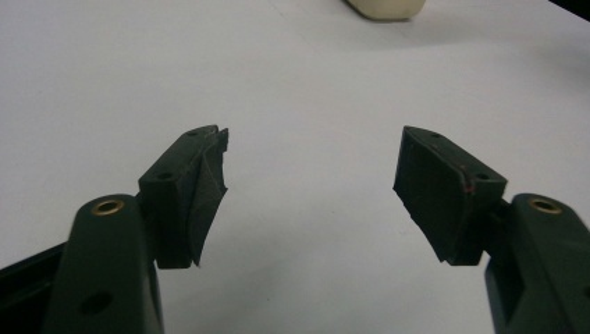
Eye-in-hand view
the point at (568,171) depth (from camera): 22 centimeters
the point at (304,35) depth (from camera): 27 centimeters
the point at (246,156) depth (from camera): 17 centimeters
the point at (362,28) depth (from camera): 31 centimeters
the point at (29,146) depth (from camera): 15 centimeters
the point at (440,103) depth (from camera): 25 centimeters
